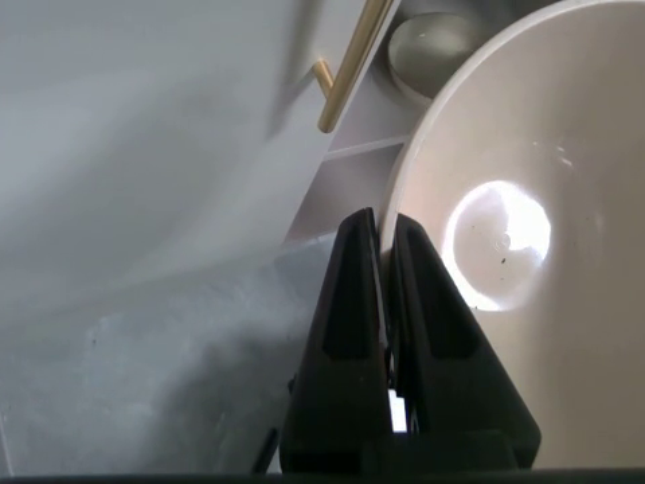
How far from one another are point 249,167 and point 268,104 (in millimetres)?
87

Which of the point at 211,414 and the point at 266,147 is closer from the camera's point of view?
the point at 266,147

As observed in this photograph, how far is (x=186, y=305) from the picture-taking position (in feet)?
2.435

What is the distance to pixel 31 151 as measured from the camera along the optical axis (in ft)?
0.803

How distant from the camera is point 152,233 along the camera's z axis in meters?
0.424

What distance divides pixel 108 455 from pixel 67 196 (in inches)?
20.25

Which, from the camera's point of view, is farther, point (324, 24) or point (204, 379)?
point (204, 379)

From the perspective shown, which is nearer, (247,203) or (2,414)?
(247,203)

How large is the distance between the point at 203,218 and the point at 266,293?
37.5 cm

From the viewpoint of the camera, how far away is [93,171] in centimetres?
28.5

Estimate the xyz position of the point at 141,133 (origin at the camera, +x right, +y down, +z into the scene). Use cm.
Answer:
(-10.6, -6.4, 26.6)

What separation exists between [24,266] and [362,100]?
0.354 meters

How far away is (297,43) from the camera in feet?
0.788

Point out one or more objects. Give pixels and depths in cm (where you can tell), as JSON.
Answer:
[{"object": "bowl", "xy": [591, 242]}, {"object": "gold handle", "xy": [348, 74], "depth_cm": 24.4}]

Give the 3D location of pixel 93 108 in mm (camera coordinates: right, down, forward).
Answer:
(-116, -68, 230)

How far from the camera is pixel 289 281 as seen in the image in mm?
810

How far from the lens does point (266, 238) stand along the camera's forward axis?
597 millimetres

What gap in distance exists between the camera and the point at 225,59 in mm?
231
